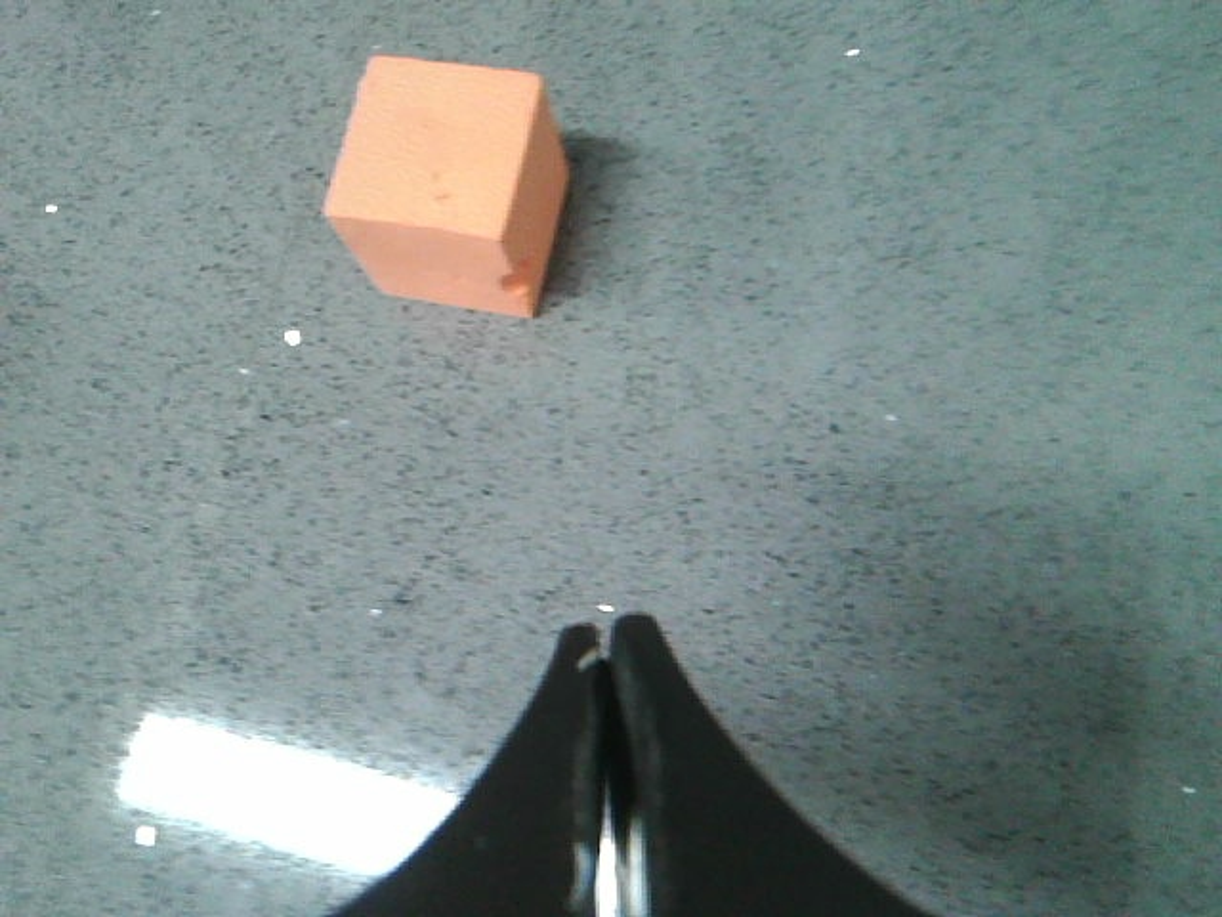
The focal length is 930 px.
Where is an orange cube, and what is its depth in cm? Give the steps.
Pixel: (451, 170)
Edges: (427, 299), (468, 65)
Size in pixels = sqrt((468 - 427)**2 + (299 - 65)**2) = 238 px
True size ~ 7.8 cm
Depth = focal length * true size / size in pixels = 930 * 7.8 / 238 = 30.5 cm
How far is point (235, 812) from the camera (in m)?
0.30
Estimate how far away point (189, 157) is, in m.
0.37
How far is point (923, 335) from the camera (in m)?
0.32
